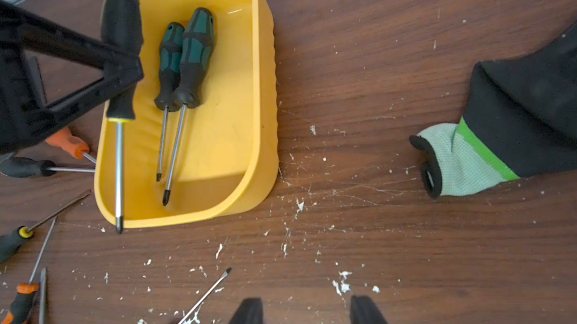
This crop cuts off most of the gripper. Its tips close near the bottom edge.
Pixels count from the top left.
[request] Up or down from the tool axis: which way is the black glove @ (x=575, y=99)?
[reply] up
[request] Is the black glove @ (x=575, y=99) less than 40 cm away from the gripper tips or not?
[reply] yep
